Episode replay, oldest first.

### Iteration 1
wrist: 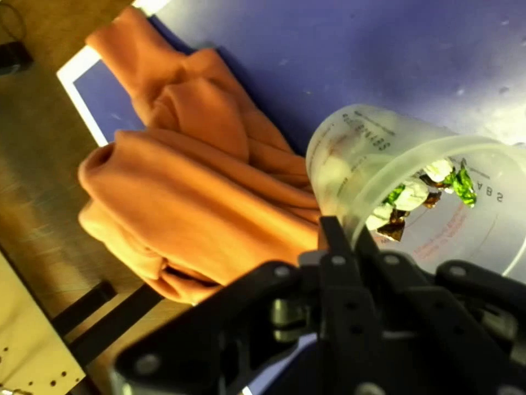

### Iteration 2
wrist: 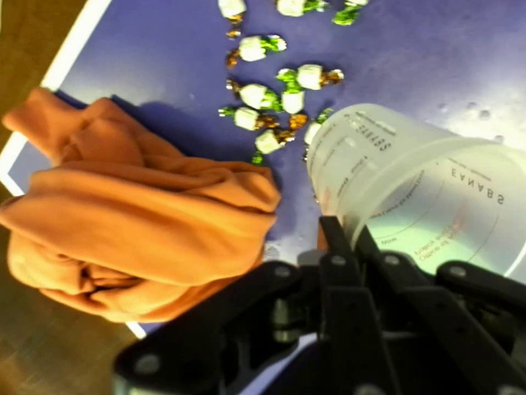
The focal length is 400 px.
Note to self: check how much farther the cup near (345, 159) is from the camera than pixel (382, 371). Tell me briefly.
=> Roughly 109 mm.
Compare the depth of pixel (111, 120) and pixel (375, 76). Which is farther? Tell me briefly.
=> Pixel (111, 120), I'd say.
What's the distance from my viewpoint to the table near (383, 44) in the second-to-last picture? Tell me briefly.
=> Around 302 mm.
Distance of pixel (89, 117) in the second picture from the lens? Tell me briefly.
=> Maybe 460 mm.
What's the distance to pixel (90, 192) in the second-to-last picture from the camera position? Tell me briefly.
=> Roughly 331 mm.
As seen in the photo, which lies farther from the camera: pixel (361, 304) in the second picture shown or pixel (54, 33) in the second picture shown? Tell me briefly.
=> Pixel (54, 33) in the second picture shown is further.
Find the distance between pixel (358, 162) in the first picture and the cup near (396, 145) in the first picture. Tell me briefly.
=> About 17 mm.
